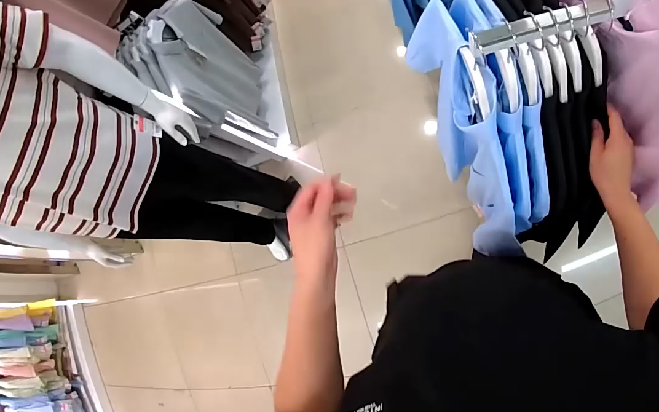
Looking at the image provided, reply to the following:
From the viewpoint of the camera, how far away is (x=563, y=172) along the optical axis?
0.488 metres

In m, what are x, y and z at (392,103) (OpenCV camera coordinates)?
(0.302, -0.497, 1.766)

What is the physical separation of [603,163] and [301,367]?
0.518 m

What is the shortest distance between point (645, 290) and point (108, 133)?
1.048m

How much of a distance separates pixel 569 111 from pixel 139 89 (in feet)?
2.960

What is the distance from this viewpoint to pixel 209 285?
6.362 feet

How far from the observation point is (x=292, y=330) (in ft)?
1.574

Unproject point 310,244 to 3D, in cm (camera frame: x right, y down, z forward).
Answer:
(-2.4, 4.9, 48.3)

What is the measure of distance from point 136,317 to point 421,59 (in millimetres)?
2344

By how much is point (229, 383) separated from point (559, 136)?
210.8cm

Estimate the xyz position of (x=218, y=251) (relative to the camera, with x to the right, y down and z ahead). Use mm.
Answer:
(-590, 247, 1940)

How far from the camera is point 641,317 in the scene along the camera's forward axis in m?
0.358

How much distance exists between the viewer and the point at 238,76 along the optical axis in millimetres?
1504

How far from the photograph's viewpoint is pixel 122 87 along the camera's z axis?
775 millimetres

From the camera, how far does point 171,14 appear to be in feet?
3.652

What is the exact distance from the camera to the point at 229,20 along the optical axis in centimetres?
140.8

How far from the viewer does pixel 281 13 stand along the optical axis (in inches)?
78.29
